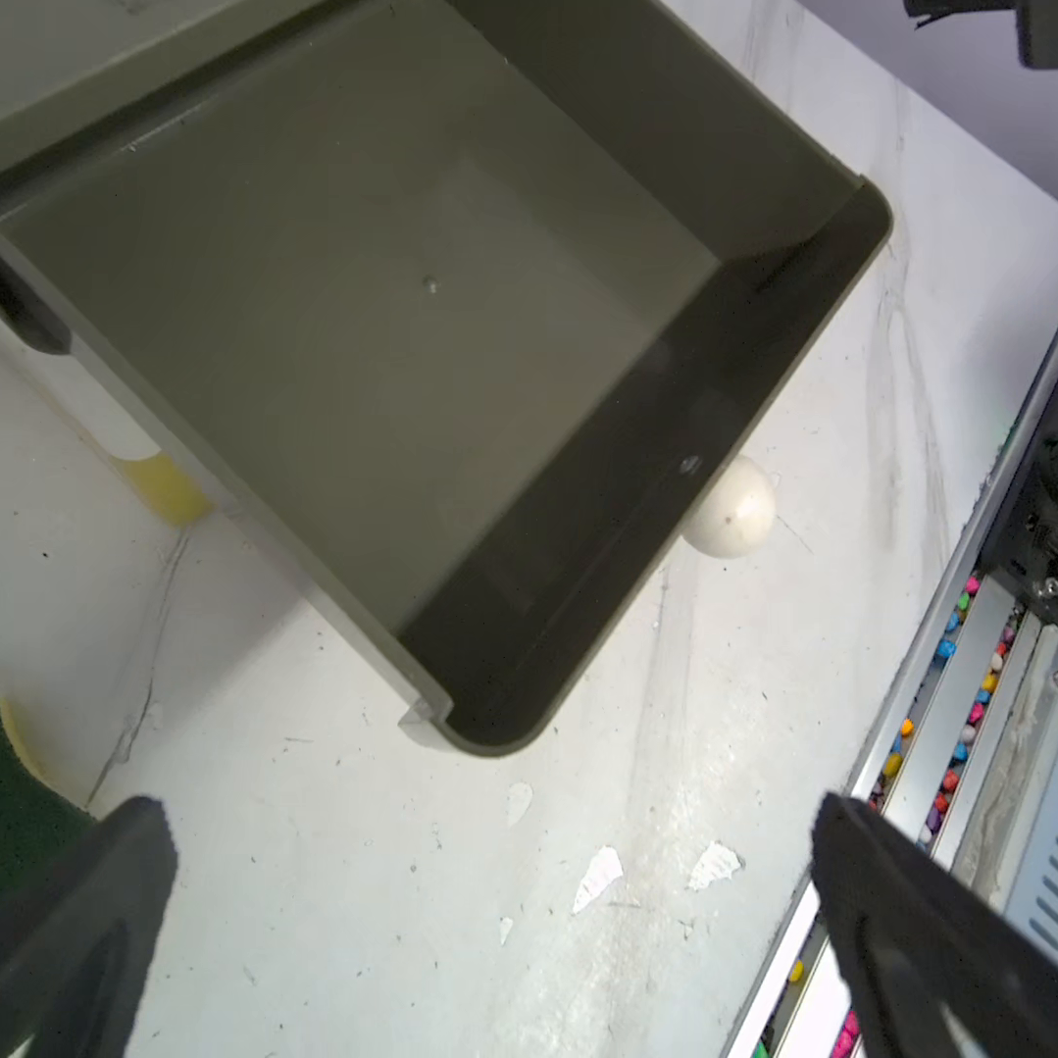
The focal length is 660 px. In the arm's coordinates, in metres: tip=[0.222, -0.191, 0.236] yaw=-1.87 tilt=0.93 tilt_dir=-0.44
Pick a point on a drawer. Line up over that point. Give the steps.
Drawer: pixel (389, 340)
Spot straight below the gripper: (409, 813)
Gap right in the image ≈ -0.023 m
Gap up in the image ≈ 0.126 m
Image right, in the arm's axes = (cos(yaw), sin(yaw)) = (cos(-1.87), sin(-1.87)) = (-0.295, -0.956)
Image up, in the arm's axes = (-sin(yaw), cos(yaw)) = (0.956, -0.295)
Move = gap right × image right + gap up × image up = -0.023 × (-0.295, -0.956) + 0.126 × (0.956, -0.295) = (0.127, -0.015) m
New position = tip + move = (0.222, -0.191) + (0.127, -0.015) = (0.349, -0.206) m
Distance to move = √(0.127² + (-0.015)²) = 0.128 m
Lined up to begin with (within 0.02 m)? 0.128 ≥ 0.02, so no
